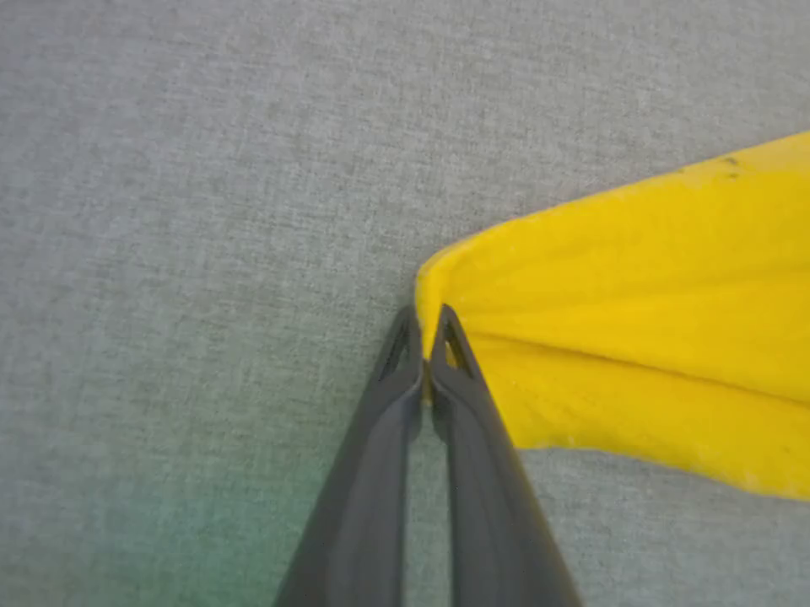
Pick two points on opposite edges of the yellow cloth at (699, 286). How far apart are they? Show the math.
Actual span ≈ 8.7 cm
Endpoints: (677, 171), (740, 487)
Apparent span = √((740 − 677)² + (487 − 171)²) = 322 px
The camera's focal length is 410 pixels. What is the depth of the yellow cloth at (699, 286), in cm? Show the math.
Depth = focal length × actual span ÷ apparent span = 410 × 8.7 ÷ 322 = 11.1 cm
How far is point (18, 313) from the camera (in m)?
0.09
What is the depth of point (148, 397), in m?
0.09
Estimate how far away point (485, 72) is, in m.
0.12
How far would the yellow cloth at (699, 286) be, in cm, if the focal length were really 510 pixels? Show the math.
Depth = focal length × actual span ÷ apparent span = 510 × 8.7 ÷ 322 = 13.8 cm
